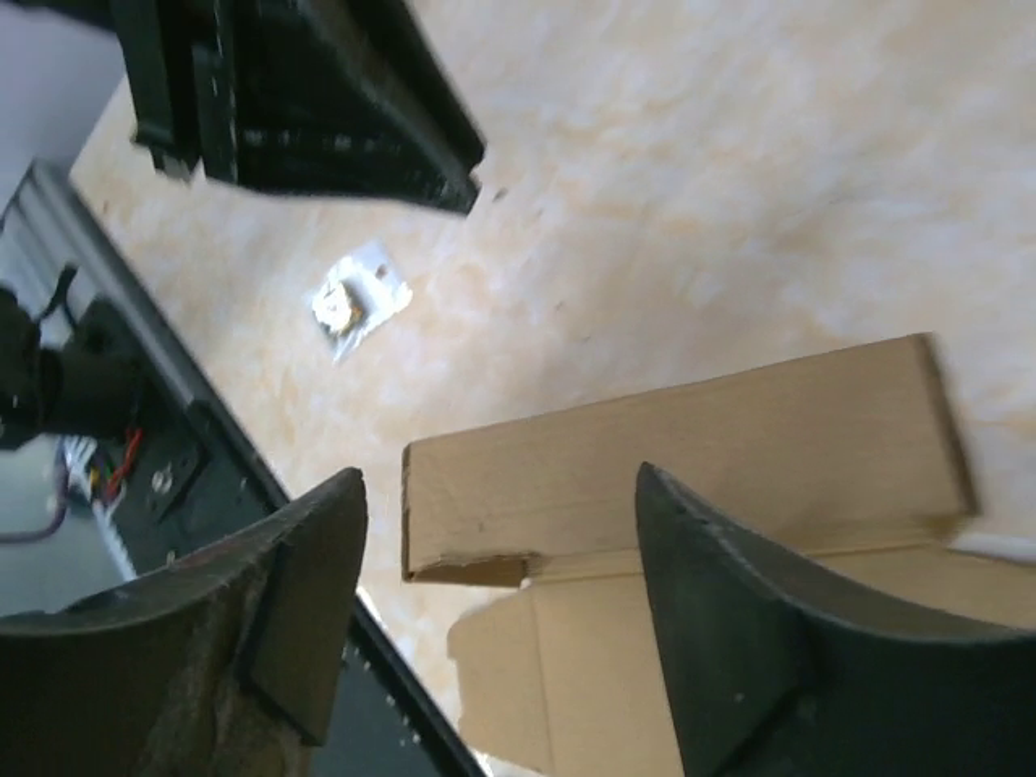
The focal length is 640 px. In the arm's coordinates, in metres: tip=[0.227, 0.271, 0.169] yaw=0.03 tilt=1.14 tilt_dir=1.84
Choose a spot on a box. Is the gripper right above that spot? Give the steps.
Box: pixel (832, 452)
Going straight down, the gripper lands at: (593, 492)
Error right in the picture ≈ 0.071 m
Error up in the picture ≈ 0.010 m
Picture right, in the arm's axes = (cos(yaw), sin(yaw)) = (cos(0.03), sin(0.03)) = (1.000, 0.030)
Picture up, in the arm's axes = (-sin(yaw), cos(yaw)) = (-0.030, 1.000)
Move = error right × picture right + error up × picture up = 0.071 × (1.000, 0.030) + 0.010 × (-0.030, 1.000) = (0.071, 0.012) m
New position = tip + move = (0.227, 0.271) + (0.071, 0.012) = (0.298, 0.283) m
Distance to move = √(0.071² + 0.012²) = 0.072 m
Lined up (within 0.02 m)? 0.072 ≥ 0.02, so no
